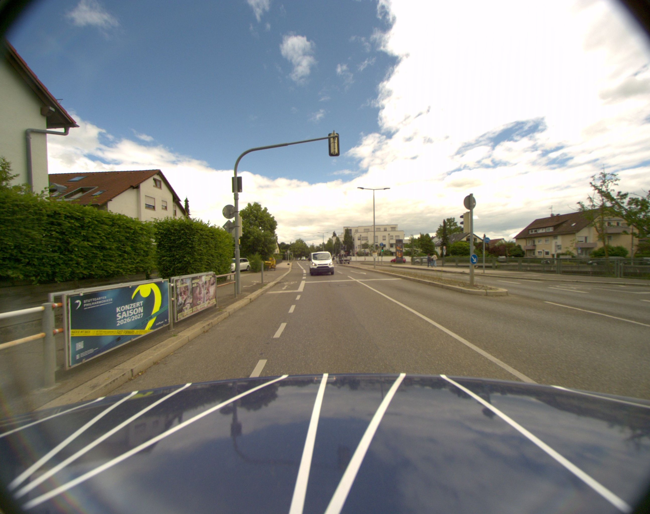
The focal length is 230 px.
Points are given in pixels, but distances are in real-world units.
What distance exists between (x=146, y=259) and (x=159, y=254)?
7.29 ft

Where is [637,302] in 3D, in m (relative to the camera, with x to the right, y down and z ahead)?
(10.53, 1.45, 7.73)

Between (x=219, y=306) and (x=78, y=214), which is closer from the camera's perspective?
(x=78, y=214)

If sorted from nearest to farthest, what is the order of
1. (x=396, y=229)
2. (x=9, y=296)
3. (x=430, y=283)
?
1. (x=9, y=296)
2. (x=430, y=283)
3. (x=396, y=229)

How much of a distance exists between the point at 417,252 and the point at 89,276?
67077 mm

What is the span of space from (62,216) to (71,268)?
43.3 inches

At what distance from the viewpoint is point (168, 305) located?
4680mm

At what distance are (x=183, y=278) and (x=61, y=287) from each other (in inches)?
170

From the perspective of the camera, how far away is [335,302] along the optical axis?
331 inches

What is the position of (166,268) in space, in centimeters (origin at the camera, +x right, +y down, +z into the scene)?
(-640, 38, 914)

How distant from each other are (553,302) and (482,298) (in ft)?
7.37

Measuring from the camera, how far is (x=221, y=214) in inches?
370

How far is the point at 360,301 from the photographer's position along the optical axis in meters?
8.27

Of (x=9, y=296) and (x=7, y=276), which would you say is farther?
(x=9, y=296)

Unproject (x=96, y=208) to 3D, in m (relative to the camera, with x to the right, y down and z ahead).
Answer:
(-21.04, -4.61, 20.88)

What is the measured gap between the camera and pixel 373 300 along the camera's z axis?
8325 mm

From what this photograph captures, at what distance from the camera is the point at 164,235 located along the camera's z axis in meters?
8.92

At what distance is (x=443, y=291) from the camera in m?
9.94

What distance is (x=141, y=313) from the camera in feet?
13.0

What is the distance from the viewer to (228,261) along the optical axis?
43.5ft

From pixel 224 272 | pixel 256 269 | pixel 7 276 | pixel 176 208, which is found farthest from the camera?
pixel 176 208

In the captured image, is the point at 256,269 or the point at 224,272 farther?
the point at 256,269

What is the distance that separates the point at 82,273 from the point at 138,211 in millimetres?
23853
